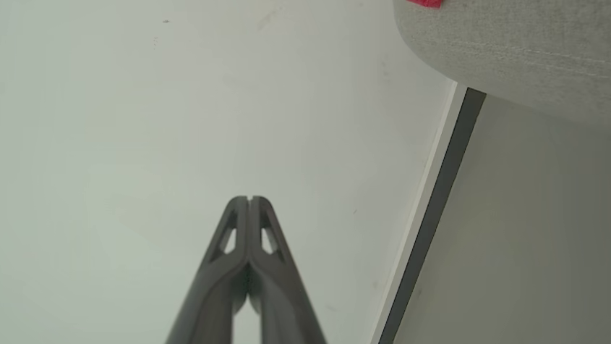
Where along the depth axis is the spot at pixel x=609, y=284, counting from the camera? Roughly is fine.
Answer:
Estimated at 49 centimeters.
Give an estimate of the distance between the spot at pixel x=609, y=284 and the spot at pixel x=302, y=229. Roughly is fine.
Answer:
It comes to 48 centimeters.
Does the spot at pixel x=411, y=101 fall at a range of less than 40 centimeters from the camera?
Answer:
nope
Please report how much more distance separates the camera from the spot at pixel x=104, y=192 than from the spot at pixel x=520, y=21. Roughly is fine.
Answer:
About 41 centimeters further away.
